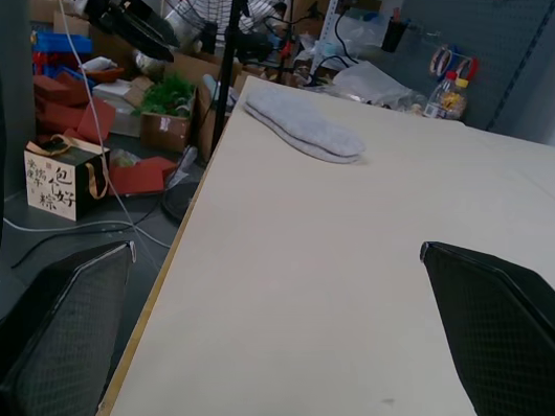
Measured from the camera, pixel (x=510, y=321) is 0.071m away.
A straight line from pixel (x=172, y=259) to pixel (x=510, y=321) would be 0.200m long.
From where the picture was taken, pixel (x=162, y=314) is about 0.199m away.
